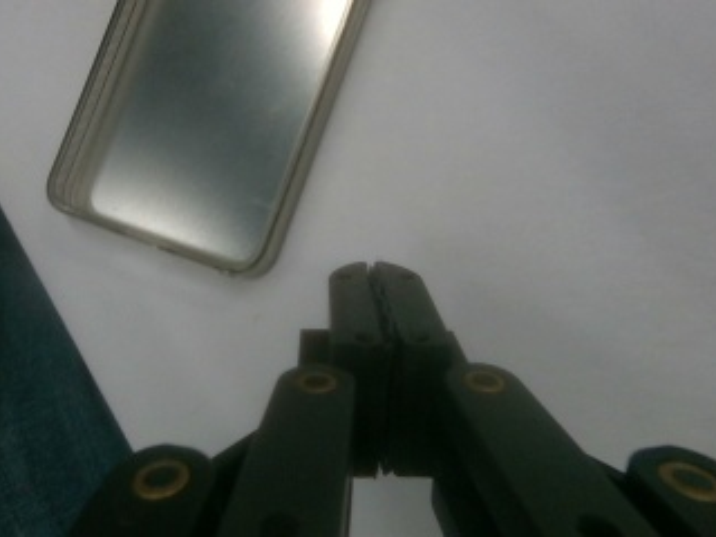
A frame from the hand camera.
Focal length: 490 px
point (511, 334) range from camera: 13.0 centimetres
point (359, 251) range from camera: 13.9 centimetres
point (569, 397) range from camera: 12.5 centimetres
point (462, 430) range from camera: 6.5 centimetres
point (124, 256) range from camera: 15.2 centimetres
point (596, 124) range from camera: 13.2 centimetres
